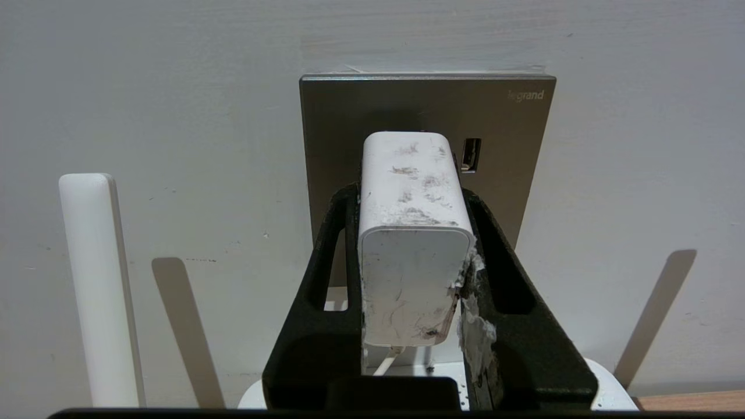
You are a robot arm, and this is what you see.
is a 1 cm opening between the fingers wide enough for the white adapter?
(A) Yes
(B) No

(B)

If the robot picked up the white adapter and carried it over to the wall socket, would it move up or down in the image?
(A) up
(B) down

(A)

